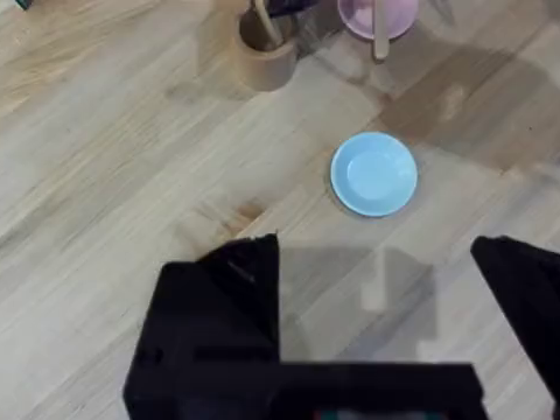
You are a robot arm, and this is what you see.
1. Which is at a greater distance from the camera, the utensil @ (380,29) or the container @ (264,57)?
the utensil
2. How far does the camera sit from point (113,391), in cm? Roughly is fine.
about 36 cm
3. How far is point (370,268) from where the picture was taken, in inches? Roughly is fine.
about 15 in
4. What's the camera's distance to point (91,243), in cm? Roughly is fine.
about 38 cm
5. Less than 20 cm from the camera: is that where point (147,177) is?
no
